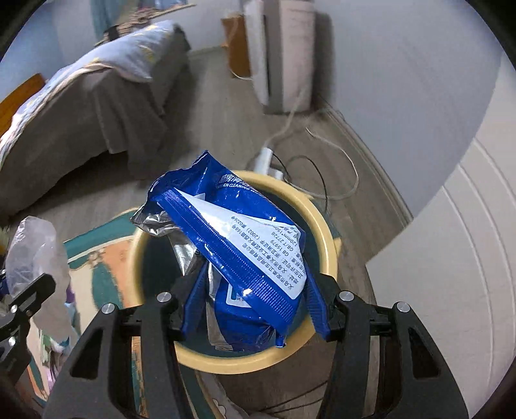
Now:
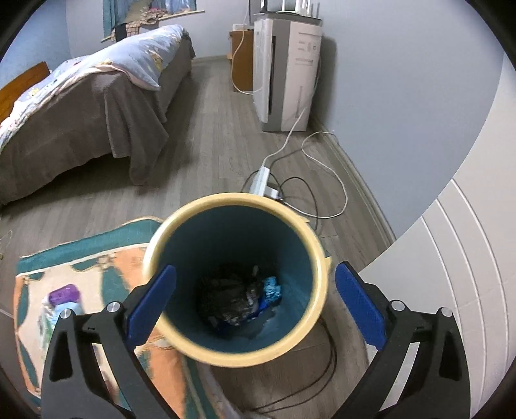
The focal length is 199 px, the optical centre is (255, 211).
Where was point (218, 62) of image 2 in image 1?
[215, 52]
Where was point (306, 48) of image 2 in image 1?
[299, 25]
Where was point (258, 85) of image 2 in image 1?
[255, 68]
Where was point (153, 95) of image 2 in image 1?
[148, 88]
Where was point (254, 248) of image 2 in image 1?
hidden
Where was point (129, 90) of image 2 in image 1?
[120, 85]
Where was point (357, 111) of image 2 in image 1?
[360, 83]
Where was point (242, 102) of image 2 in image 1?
[241, 88]
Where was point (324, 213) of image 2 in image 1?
[334, 192]
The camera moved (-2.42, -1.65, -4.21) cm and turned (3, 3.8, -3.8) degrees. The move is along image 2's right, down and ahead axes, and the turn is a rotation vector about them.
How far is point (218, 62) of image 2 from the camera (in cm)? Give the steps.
Same point in image 1: (215, 52)
Lens distortion: too large to triangulate
Depth ≈ 211.5 cm
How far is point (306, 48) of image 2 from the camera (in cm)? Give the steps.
Same point in image 1: (299, 25)
Lens distortion: too large to triangulate
Depth ≈ 59.3 cm
